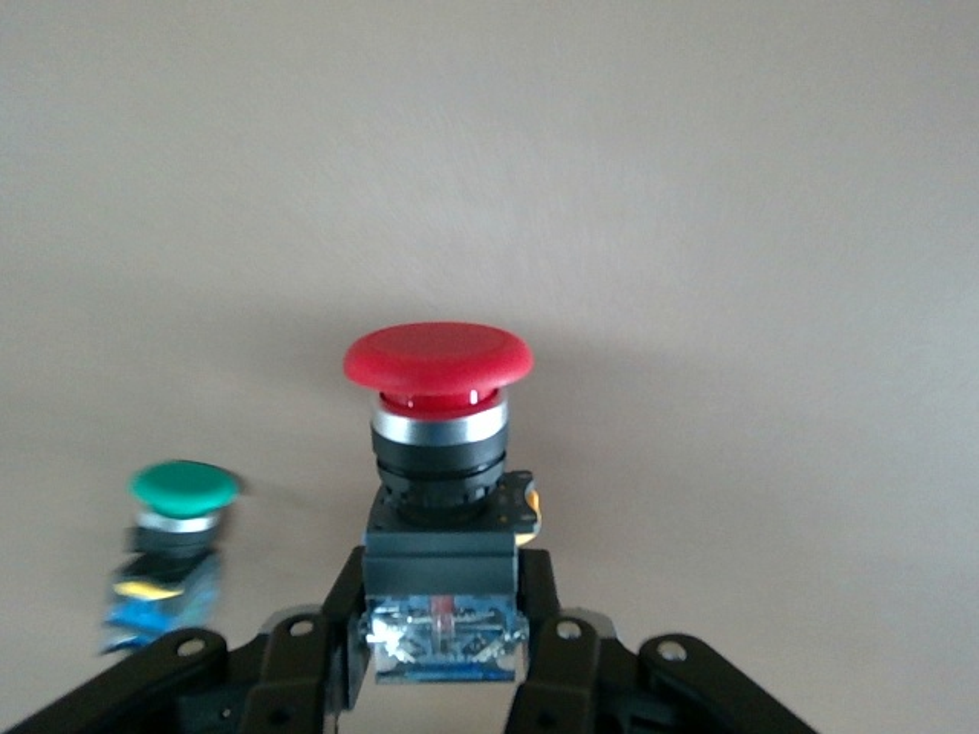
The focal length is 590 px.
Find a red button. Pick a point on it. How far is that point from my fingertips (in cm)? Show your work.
Where the fingertips would meet: pixel (454, 584), depth ≈ 16.4 cm
Red button: pixel (436, 370), depth ≈ 11.4 cm
Forward = object depth − fingertip depth = 11.4 − 16.4 = -5.0 cm
Right of the fingertips ≈ 0.0 cm
Down from the fingertips ≈ -5.9 cm
Straight-line distance = √(forward² + right² + down²) = √((-5.0)² + 0.0² + (-5.9)²) = 7.7 cm
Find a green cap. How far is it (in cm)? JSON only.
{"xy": [181, 490], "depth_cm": 23.3}
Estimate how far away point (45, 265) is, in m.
0.244
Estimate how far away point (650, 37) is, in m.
0.235
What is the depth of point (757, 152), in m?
0.242
